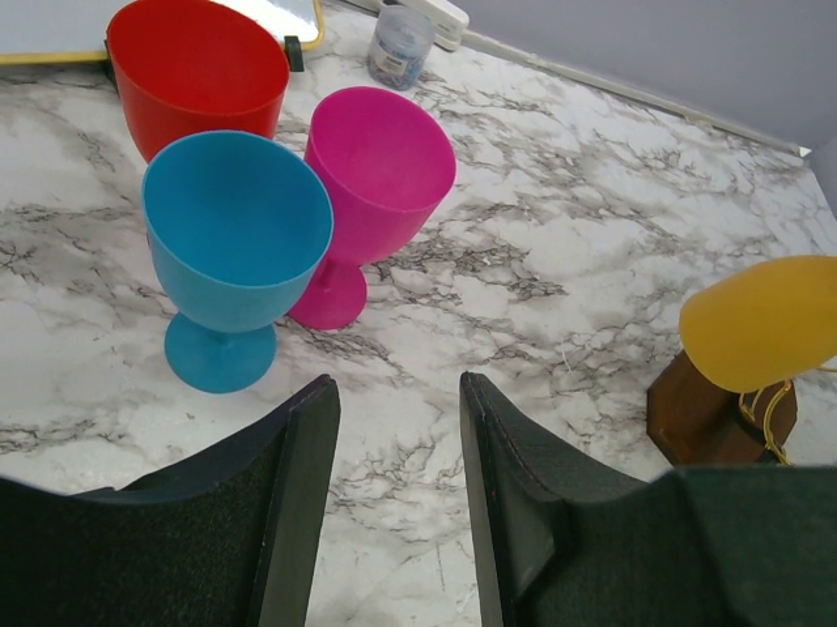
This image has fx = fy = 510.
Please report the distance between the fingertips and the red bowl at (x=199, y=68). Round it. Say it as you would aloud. Nine inches.
